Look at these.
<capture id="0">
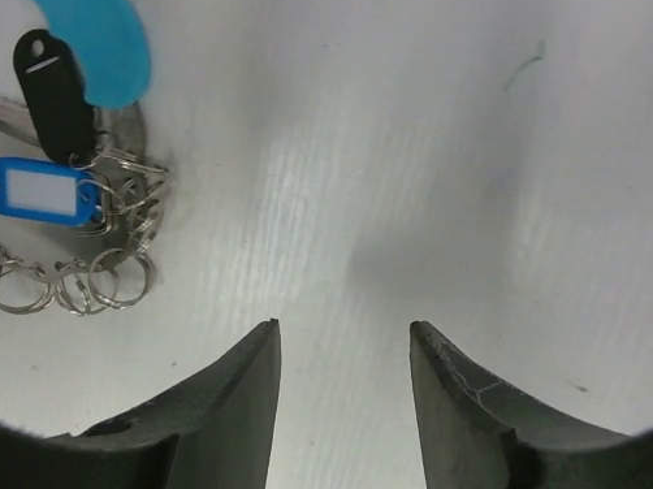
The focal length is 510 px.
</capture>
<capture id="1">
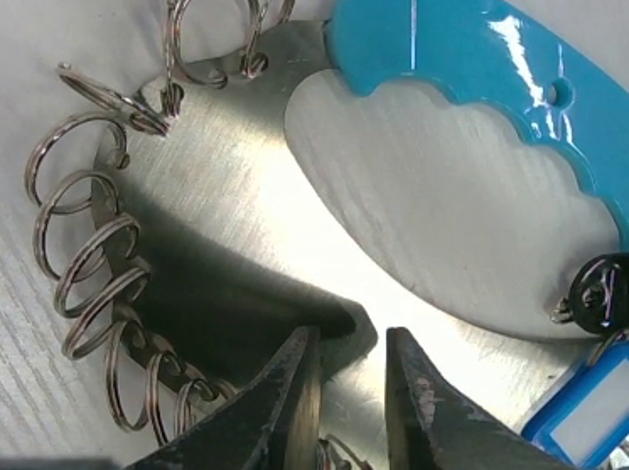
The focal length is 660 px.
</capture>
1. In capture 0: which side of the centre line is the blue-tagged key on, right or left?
left
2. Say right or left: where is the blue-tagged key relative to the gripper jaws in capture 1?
right
